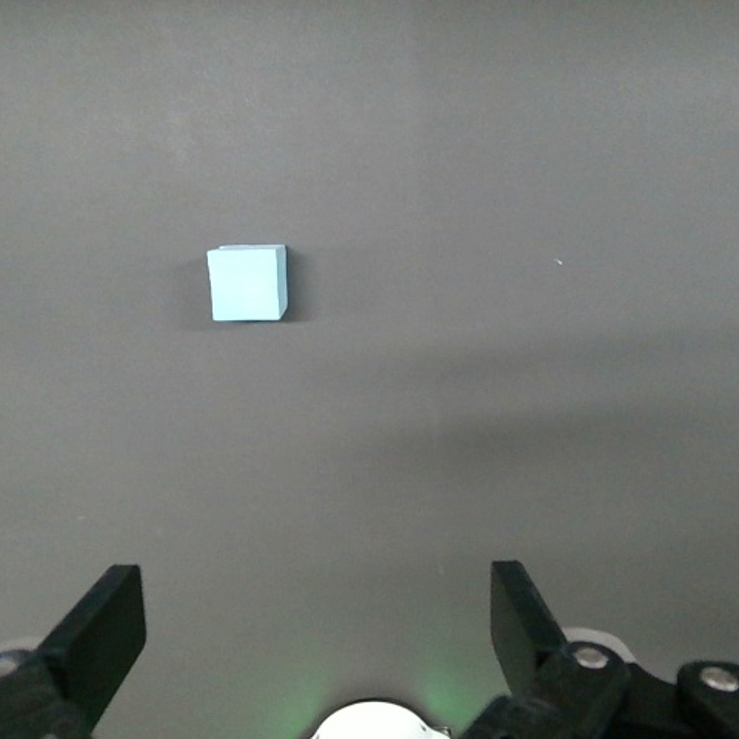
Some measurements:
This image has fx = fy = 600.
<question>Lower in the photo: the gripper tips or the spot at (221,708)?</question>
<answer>the spot at (221,708)</answer>
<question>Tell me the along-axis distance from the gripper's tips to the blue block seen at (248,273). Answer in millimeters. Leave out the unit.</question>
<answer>347</answer>
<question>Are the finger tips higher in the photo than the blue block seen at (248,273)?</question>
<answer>no</answer>
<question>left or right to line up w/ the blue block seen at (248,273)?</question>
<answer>left</answer>
